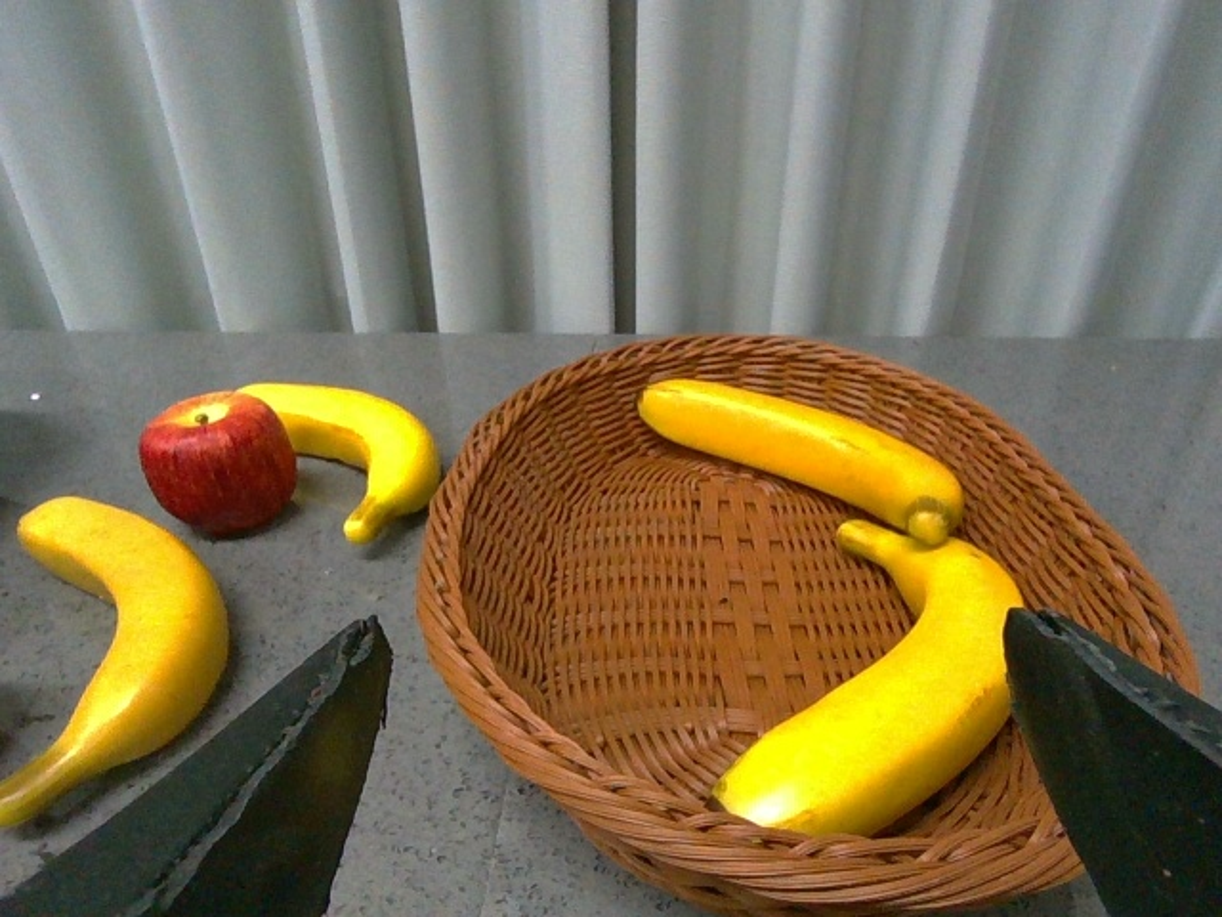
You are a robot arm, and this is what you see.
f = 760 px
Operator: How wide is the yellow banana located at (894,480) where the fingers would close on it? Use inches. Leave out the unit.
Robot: 1.5
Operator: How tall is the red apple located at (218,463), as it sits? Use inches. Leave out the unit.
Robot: 2.5
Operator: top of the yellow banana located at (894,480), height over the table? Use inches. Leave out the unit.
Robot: 2.2
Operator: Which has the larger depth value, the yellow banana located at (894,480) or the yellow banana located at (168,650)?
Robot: yellow banana located at (894,480)
